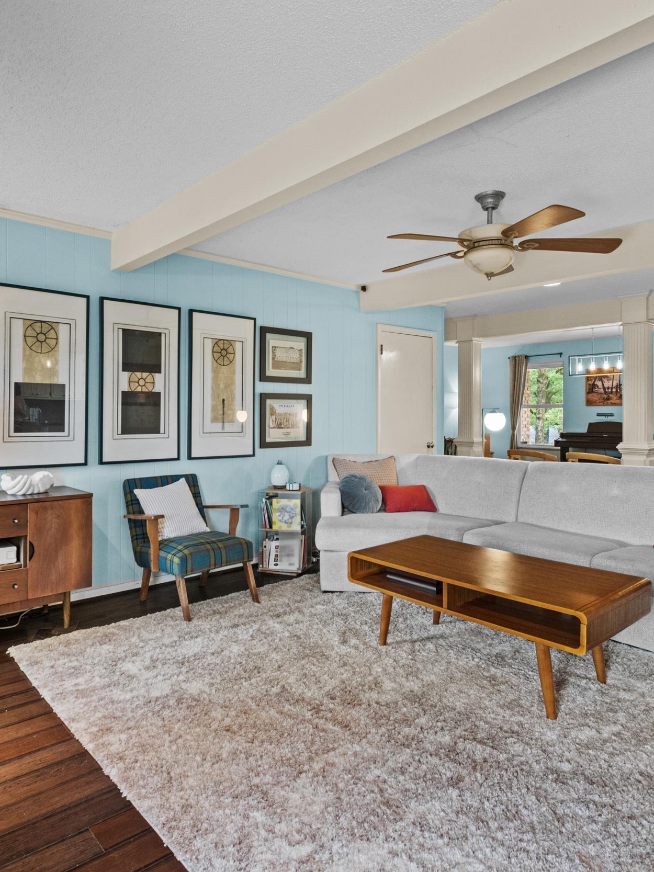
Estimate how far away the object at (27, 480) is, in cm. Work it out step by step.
Edges: (0, 484), (54, 480)
Actual size ≈ 30.7 cm
Size in the image = √((54 - 0)² + (484 - 480)²) = 54 px
Focal length ≈ 540 px
Distance from the camera = focal length × actual size / size in the image = 540 × 30.7 / 54 = 307.0 cm
